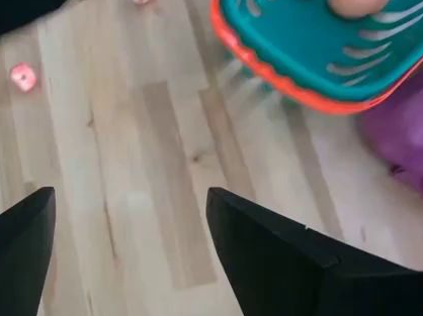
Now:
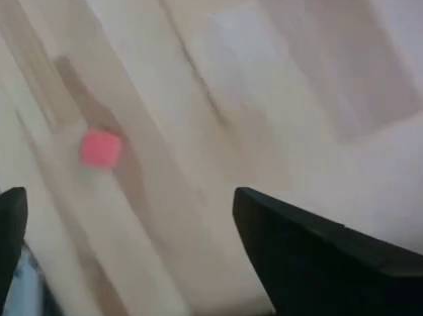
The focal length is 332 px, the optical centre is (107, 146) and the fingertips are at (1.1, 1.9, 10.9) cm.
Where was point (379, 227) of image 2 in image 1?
out of view
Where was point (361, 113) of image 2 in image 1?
[187, 275]
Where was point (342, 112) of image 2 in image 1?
[178, 271]
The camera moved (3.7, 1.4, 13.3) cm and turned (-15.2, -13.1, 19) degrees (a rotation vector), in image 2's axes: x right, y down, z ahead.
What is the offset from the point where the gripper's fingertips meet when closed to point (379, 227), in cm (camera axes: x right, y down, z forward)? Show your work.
Same point in image 1: out of view, so can't triangulate
Depth by eye ~ 18.8 cm
Right of the camera ~ 15.7 cm
Down from the camera ~ 4.7 cm
Offset = (right, down, depth) - fingertips = (15.7, 4.7, 18.8) - (1.1, 1.9, 10.9) = (14.6, 2.8, 7.9) cm
Would closing now pinch that exact spot? no
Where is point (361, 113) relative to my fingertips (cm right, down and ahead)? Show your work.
Same point in image 1: (187, 275)
Lens distortion: small
Without the rotation = (187, 275) rotated by (15.2, 13.1, -19) degrees = (291, 143)
Parallax in x = 291 - 361 = -70 px
Pixels from centre = 291 - 107 = 184 px
Depth = (focal length * move right - pixels from centre * move ahead) / parallax = (332 * 3.7 - 184 * 13.3) / (-70) = (1228.4 - 2447.2) / (-70) = -1218.8 / (-70) = 17.4 cm
Right of the camera ~ 13.5 cm
Down from the camera ~ -1.8 cm
Offset = (right, down, depth) - fingertips = (13.5, -1.8, 17.4) - (1.1, 1.9, 10.9) = (12.4, -3.7, 6.5) cm
Would closing now pinch that exact spot? no
